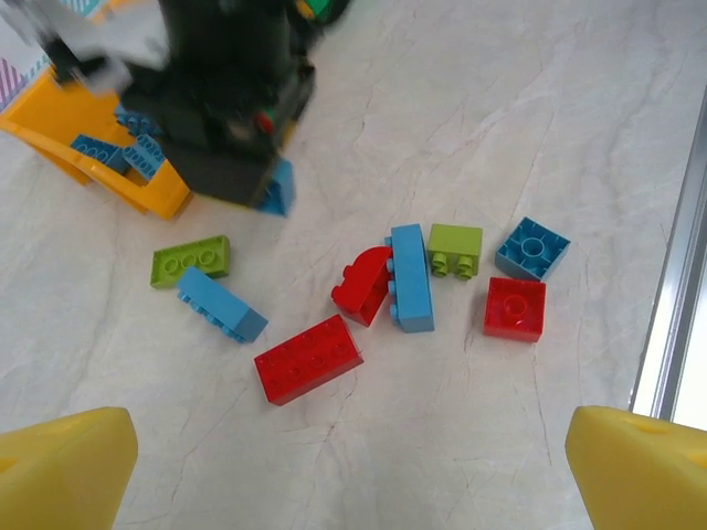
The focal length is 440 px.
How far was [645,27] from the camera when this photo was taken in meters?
0.343

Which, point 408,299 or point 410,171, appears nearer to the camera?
point 408,299

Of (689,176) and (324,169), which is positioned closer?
(689,176)

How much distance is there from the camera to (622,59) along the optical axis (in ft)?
1.099

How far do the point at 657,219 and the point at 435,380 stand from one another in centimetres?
17.7

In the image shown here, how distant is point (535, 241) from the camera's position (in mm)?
266

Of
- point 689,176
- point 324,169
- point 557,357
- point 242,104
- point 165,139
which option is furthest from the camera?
point 324,169

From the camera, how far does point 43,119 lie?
0.394m

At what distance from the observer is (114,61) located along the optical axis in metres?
0.209

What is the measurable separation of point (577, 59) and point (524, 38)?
50mm

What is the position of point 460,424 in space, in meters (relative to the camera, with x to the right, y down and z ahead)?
(0.066, 0.093, 0.253)

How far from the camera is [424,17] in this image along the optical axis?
41.1 cm

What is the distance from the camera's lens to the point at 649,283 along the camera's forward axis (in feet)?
0.855

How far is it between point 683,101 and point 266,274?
327mm

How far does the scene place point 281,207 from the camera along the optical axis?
30.4 cm

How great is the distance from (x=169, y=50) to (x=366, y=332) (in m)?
0.196

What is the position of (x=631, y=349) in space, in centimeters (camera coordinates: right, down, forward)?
(16.4, 4.8, 24.8)

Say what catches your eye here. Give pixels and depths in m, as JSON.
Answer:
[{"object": "blue bar", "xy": [410, 277], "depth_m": 0.267}, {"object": "lime brick", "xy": [191, 261], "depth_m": 0.344}]
